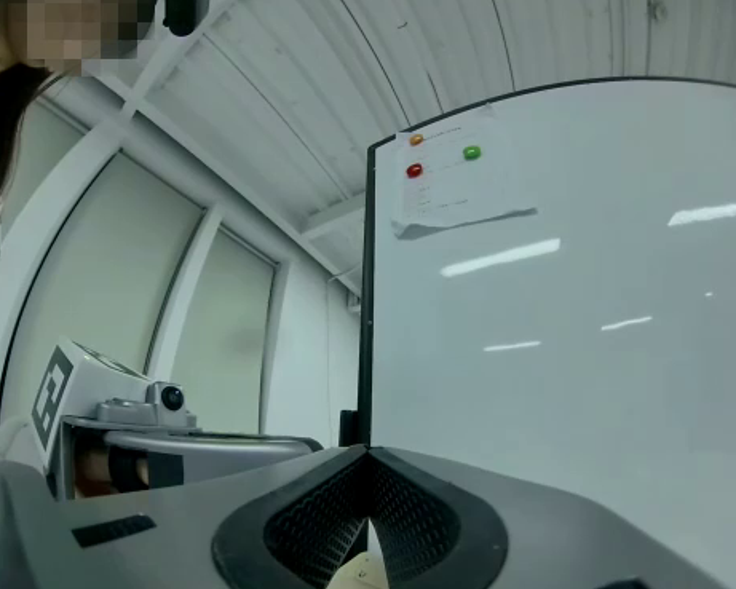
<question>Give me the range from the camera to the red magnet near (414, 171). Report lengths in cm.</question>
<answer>26.6 cm</answer>
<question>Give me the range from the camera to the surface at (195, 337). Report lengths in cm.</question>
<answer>104.3 cm</answer>
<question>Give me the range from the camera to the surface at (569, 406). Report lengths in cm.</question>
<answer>13.1 cm</answer>
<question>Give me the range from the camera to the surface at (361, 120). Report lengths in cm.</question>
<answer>100.6 cm</answer>
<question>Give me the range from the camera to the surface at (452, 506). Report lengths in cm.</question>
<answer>4.8 cm</answer>
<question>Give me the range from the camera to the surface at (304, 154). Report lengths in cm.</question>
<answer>112.7 cm</answer>
